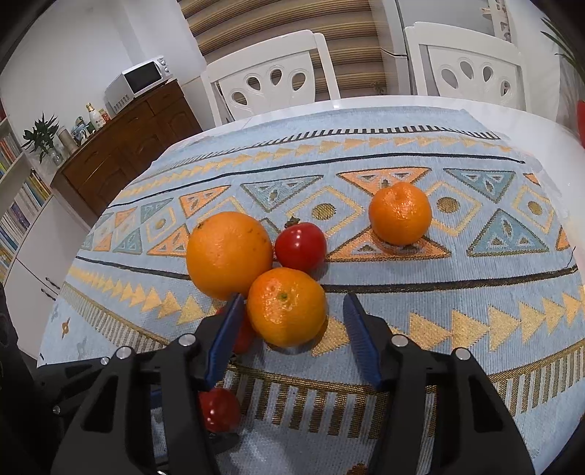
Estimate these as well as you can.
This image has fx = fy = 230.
Given a 99 millimeters finger opening, is the mandarin at (286, 306) narrow enough? Write 1 for yes and 0 for no.
1
With the wooden sideboard at (128, 146) as the reference, is the mandarin at (286, 306) to its left or right in the image?
right
compared to the mandarin at (286, 306), is the wooden sideboard at (128, 146) closer to or farther from the camera?
farther
